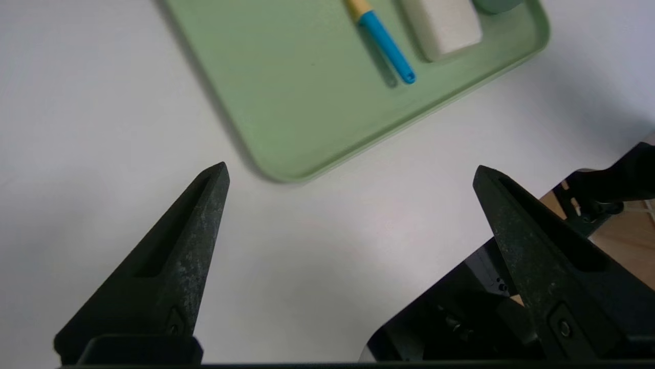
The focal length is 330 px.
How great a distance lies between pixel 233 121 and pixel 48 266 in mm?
158

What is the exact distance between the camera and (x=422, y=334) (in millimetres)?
414

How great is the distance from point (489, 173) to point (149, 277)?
108mm

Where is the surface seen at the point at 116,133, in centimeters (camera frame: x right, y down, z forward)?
(-15.3, -3.9, 23.7)

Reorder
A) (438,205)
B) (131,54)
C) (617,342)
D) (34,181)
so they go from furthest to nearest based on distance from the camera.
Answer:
(438,205), (131,54), (34,181), (617,342)

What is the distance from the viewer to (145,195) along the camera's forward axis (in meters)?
0.238

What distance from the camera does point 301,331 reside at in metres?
0.261

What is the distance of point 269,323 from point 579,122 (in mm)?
414

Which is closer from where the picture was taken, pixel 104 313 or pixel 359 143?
pixel 104 313

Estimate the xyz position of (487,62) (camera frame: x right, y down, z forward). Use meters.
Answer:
(0.174, -0.135, 0.355)

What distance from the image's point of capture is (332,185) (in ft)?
0.931

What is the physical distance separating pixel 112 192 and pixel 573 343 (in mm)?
263

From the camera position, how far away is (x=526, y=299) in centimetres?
9.3

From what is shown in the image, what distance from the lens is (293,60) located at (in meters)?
0.286

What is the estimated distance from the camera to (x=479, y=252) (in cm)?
44.3

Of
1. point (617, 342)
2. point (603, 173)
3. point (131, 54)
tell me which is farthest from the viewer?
point (603, 173)

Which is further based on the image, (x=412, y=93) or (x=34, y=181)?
(x=412, y=93)

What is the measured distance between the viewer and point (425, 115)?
308 millimetres

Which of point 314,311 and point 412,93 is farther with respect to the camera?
point 412,93

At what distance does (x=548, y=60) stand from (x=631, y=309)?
0.415 metres

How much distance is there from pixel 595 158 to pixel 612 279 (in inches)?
16.27

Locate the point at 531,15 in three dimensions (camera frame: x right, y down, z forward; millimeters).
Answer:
(242, -202, 386)

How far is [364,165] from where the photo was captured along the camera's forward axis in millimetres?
295
